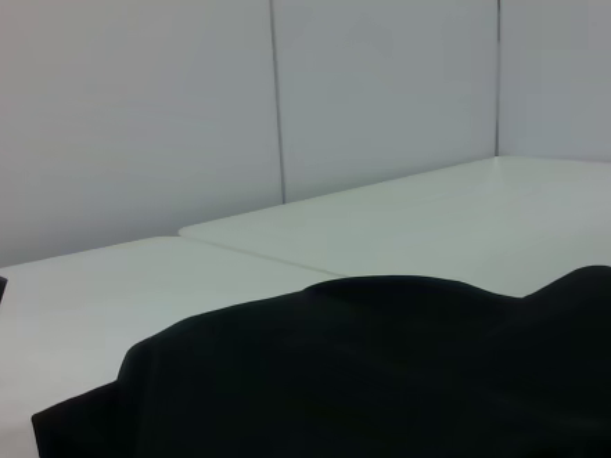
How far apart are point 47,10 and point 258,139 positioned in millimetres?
271

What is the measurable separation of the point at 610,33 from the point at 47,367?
0.835m

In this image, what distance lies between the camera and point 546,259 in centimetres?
69.5

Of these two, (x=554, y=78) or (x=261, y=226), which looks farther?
(x=554, y=78)

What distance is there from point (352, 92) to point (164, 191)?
0.917 feet

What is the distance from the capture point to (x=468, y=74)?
1158 mm

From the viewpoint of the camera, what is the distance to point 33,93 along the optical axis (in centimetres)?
81.7

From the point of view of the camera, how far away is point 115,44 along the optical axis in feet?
2.804

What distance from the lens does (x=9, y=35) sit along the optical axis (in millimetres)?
796

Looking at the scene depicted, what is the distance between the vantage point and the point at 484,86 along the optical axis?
1180mm

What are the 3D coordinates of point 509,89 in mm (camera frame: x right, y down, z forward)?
(286, -196, 1185)

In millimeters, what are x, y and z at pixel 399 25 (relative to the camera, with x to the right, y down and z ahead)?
(119, -257, 1067)

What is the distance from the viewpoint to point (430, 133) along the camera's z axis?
1.138 metres

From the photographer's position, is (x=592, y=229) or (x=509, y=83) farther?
(x=509, y=83)

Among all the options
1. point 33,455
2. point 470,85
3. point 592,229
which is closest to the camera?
point 33,455

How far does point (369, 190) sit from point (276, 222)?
19.1 centimetres

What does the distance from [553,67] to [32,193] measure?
2.270ft

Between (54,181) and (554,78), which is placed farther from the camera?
(554,78)

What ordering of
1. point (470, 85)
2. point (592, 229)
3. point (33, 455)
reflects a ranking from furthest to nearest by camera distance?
point (470, 85), point (592, 229), point (33, 455)

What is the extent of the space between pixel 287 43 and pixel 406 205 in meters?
0.232

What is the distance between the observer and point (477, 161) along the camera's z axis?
1.208m

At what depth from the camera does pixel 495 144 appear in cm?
121.7

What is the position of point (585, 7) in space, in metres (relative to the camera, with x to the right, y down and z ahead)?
(0.355, -0.281, 1.078)
